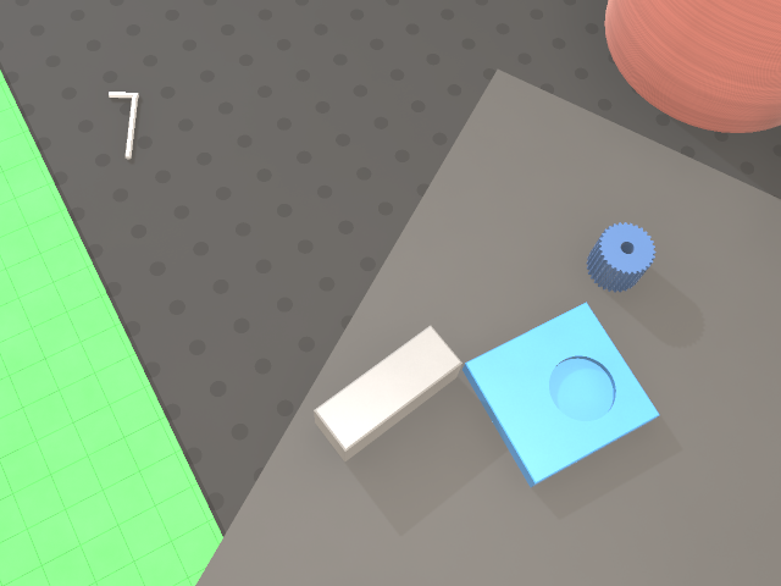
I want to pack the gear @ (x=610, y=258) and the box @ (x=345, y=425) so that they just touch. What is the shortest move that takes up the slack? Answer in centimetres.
8.6 centimetres.
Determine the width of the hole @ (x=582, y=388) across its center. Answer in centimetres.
3.1 centimetres.
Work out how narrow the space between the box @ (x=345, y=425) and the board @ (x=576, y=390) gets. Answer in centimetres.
0.5 centimetres.
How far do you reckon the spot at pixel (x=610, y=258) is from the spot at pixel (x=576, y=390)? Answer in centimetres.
6.4 centimetres.
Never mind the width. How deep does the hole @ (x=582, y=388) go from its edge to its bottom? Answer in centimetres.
0.4 centimetres.
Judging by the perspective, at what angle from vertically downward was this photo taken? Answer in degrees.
23°.
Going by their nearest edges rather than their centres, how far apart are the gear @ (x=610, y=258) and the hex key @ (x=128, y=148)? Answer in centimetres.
23.5 centimetres.
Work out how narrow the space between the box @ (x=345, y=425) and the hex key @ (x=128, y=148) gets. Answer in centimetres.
16.6 centimetres.
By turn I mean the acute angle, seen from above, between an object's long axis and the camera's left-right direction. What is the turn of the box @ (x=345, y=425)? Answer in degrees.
38°.
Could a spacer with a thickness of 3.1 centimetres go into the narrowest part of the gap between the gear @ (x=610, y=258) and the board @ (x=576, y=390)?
Nope.
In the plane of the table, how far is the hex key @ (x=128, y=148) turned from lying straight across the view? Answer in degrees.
89°.
